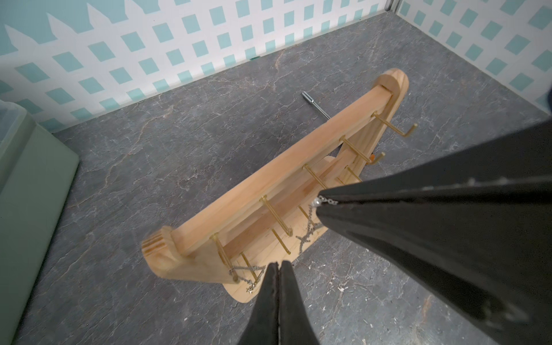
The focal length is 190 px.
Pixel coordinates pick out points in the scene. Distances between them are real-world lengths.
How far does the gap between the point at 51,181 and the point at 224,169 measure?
26.1 cm

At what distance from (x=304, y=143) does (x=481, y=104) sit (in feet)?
1.593

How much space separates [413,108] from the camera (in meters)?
0.401

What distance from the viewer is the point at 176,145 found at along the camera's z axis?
14.79 inches

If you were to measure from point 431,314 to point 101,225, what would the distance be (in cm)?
48.7

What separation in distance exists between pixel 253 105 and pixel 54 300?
41.9 cm

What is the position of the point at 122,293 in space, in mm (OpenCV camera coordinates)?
(-213, 163, 264)

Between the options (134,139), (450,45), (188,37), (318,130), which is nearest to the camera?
(318,130)

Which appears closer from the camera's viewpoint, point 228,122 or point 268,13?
point 228,122

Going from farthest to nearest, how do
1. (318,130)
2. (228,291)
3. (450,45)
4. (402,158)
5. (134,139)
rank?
1. (450,45)
2. (134,139)
3. (402,158)
4. (228,291)
5. (318,130)

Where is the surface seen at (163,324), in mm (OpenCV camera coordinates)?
(-148, 189, 247)

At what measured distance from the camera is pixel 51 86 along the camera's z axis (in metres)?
0.378

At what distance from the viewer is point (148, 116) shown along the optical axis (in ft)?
1.355

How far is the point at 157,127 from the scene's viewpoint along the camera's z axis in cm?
39.8

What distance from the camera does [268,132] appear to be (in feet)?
1.263

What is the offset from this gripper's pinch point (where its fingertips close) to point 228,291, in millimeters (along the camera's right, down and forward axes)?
(-66, 101, 156)

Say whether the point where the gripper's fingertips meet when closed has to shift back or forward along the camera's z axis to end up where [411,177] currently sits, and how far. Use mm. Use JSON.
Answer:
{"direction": "back", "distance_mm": 28}

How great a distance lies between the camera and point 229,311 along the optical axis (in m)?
0.250

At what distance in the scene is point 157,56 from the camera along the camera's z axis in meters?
0.426

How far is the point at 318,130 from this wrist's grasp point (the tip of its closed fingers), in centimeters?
10.3

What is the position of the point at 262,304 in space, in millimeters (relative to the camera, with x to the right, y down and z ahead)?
(-6, 46, 69)

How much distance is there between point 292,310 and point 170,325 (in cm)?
27.0

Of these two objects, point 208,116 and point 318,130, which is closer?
point 318,130

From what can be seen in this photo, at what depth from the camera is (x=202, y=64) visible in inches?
19.12

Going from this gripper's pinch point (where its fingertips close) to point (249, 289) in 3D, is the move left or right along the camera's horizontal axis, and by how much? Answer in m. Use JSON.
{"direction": "left", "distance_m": 0.037}

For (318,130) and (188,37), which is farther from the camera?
(188,37)
